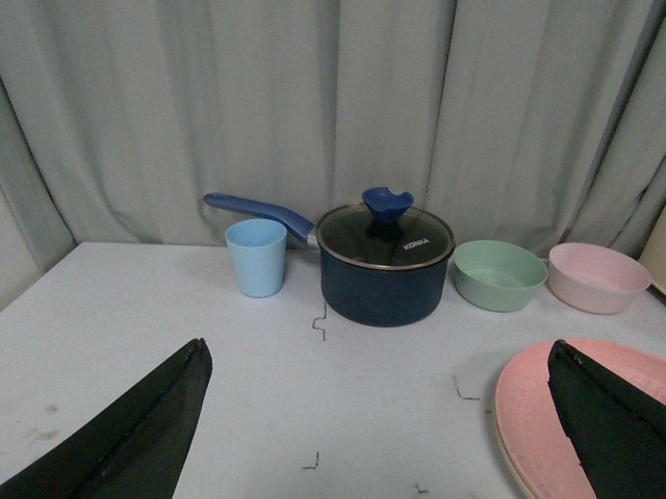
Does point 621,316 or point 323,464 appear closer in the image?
point 323,464

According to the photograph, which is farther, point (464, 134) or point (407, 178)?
point (407, 178)

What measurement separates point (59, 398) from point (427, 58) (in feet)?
1.75

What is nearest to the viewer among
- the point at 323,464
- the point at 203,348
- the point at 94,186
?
the point at 203,348

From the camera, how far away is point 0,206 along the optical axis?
1.708ft

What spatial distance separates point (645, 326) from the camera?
1.695 feet

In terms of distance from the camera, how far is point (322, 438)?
1.220 ft

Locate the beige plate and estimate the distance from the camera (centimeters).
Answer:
(502,450), 33.8 centimeters

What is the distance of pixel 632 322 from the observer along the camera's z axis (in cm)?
52.4

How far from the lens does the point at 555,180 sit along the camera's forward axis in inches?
22.39

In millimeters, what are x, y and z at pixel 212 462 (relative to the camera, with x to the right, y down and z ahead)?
(-102, 175, 350)

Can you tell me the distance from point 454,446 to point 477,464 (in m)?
0.02

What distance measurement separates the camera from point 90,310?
52.6 centimetres

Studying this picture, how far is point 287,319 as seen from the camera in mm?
514

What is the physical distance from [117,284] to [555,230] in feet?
2.07

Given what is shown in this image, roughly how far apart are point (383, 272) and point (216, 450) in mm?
236

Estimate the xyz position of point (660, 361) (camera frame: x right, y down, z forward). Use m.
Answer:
(0.328, 0.106, 0.412)

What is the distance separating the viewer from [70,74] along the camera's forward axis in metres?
0.50
